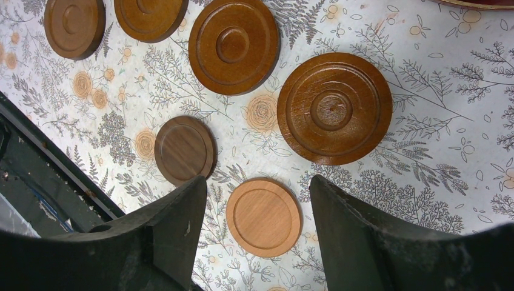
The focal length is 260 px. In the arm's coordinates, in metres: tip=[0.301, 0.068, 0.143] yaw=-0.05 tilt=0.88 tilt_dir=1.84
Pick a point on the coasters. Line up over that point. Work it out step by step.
Coasters: pixel (233, 45)
Going straight down, the gripper lands at: (303, 159)
Offset right in the picture ≈ -0.079 m
Offset up in the picture ≈ 0.124 m
Picture right, in the arm's axes = (cos(yaw), sin(yaw)) = (cos(-0.05), sin(-0.05)) = (0.999, -0.050)
Picture up, in the arm's axes = (-sin(yaw), cos(yaw)) = (0.050, 0.999)
Move = offset right × picture right + offset up × picture up = -0.079 × (0.999, -0.050) + 0.124 × (0.050, 0.999) = (-0.073, 0.128) m
Target = tip + move = (0.301, 0.068) + (-0.073, 0.128) = (0.228, 0.196) m
Distance to move = √((-0.073)² + 0.128²) = 0.147 m
Lined up already (within 0.02 m)? 0.147 ≥ 0.02, so no
